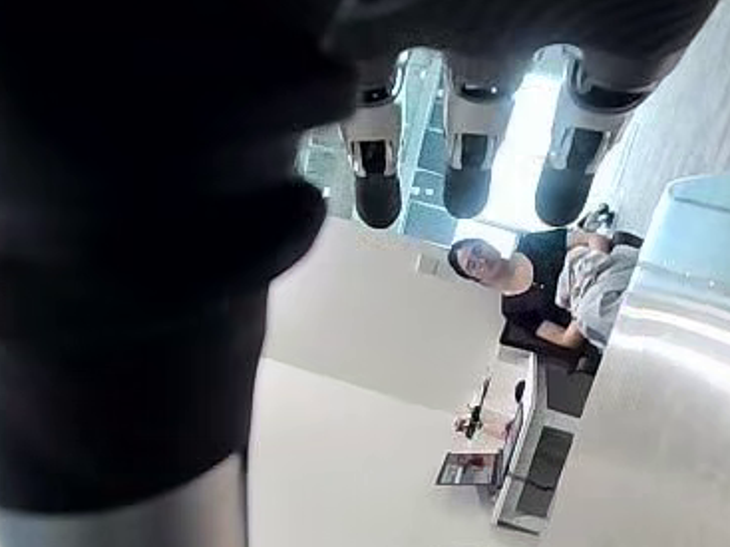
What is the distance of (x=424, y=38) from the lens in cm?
8.7

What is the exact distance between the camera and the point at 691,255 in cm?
51.6

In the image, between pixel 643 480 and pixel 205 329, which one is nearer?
pixel 205 329

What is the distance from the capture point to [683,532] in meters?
0.39

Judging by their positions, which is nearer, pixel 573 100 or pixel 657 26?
pixel 657 26

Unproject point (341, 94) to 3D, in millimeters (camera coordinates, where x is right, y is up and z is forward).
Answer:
(-2, 18, 62)

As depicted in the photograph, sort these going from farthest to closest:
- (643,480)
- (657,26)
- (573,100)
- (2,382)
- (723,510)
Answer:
(643,480) → (723,510) → (573,100) → (657,26) → (2,382)

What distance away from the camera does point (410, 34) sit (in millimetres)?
85

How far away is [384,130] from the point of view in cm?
16.5

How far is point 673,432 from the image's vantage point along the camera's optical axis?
1.469 feet

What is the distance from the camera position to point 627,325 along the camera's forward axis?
24.71 inches

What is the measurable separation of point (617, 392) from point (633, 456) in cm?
9.6

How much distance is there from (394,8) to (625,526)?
20.62 inches

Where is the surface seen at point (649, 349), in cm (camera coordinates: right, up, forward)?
(26.2, -7.0, 54.8)

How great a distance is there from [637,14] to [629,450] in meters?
0.52

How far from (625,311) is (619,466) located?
179 millimetres

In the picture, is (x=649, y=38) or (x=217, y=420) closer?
(x=217, y=420)

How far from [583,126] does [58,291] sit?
12.8 cm

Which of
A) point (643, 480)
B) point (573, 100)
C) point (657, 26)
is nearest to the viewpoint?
point (657, 26)

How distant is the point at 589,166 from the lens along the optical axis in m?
0.17

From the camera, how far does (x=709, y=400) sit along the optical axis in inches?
16.01

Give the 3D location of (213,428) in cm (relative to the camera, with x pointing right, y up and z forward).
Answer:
(-1.7, -1.7, 6.6)

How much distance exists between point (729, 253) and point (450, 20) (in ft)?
1.46
